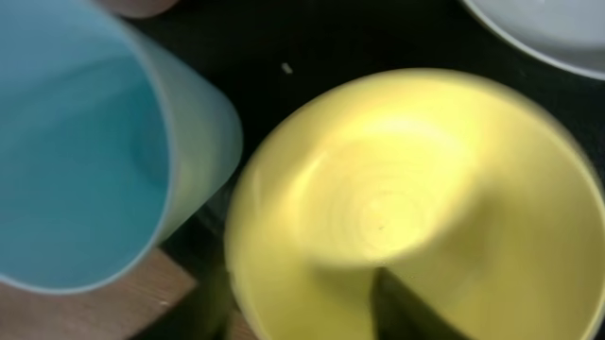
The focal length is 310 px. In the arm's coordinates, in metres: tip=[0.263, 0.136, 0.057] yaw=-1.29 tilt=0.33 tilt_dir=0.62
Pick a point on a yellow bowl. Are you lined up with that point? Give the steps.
Yellow bowl: at (421, 178)
Going straight down, the gripper lands at: (312, 232)
Error right in the picture ≈ 0.049 m
Error up in the picture ≈ 0.025 m
Picture right, in the arm's axes = (cos(yaw), sin(yaw)) = (cos(-1.29), sin(-1.29)) = (0.277, -0.961)
Picture up, in the arm's axes = (-sin(yaw), cos(yaw)) = (0.961, 0.277)
Move = error right · picture right + error up · picture up = 0.049 · (0.277, -0.961) + 0.025 · (0.961, 0.277) = (0.038, -0.040) m
Goal = tip + move = (0.263, 0.136) + (0.038, -0.040) = (0.301, 0.096) m
Distance to move = √(0.038² + (-0.040)²) = 0.055 m
Lined up (within 0.02 m)? 0.055 ≥ 0.02, so no
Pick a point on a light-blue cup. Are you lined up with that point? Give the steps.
Light-blue cup: at (106, 76)
Going straight down, the gripper lands at: (312, 232)
Error right in the picture ≈ -0.073 m
Error up in the picture ≈ 0.067 m
Picture right, in the arm's axes = (cos(yaw), sin(yaw)) = (cos(-1.29), sin(-1.29)) = (0.277, -0.961)
Picture up, in the arm's axes = (-sin(yaw), cos(yaw)) = (0.961, 0.277)
Move = error right · picture right + error up · picture up = -0.073 · (0.277, -0.961) + 0.067 · (0.961, 0.277) = (0.044, 0.089) m
Goal = tip + move = (0.263, 0.136) + (0.044, 0.089) = (0.307, 0.225) m
Distance to move = √(0.044² + 0.089²) = 0.099 m
Lined up (within 0.02 m)? 0.099 ≥ 0.02, so no
